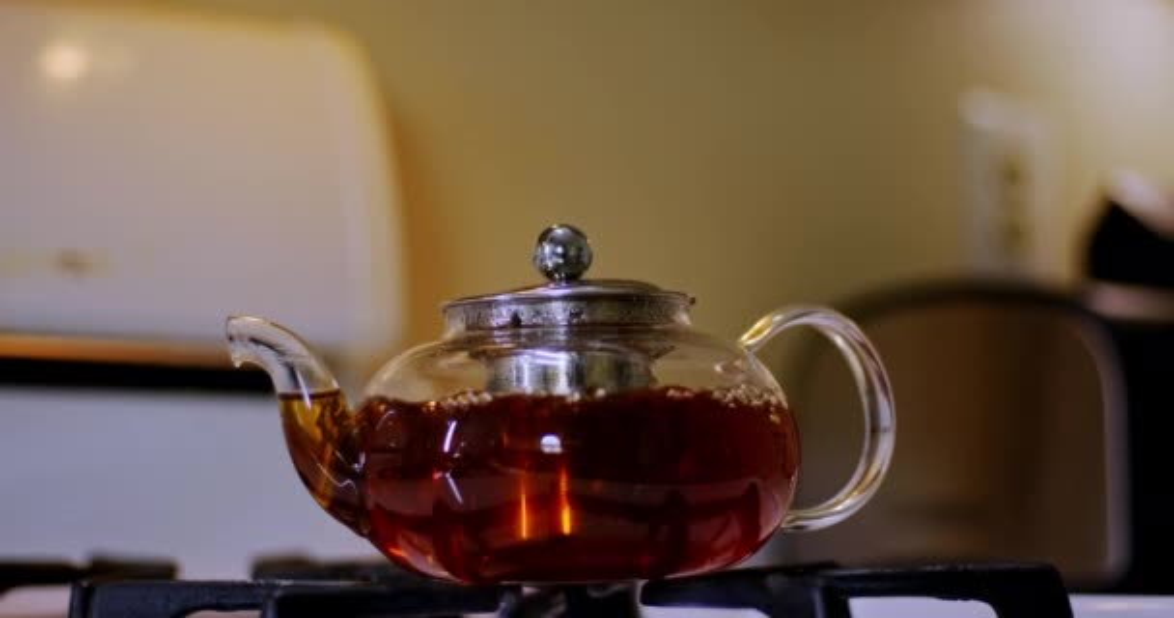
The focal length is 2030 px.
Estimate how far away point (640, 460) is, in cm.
57.3
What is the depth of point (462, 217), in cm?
97.3
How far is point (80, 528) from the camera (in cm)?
85.9
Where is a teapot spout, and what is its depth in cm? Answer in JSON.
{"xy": [307, 416], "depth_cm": 61.8}
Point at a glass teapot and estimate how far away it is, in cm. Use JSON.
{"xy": [564, 435], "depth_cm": 57.1}
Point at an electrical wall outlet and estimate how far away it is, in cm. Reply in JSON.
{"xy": [1006, 186], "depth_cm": 125.2}
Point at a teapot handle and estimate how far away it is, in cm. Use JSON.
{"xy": [869, 400], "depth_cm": 65.6}
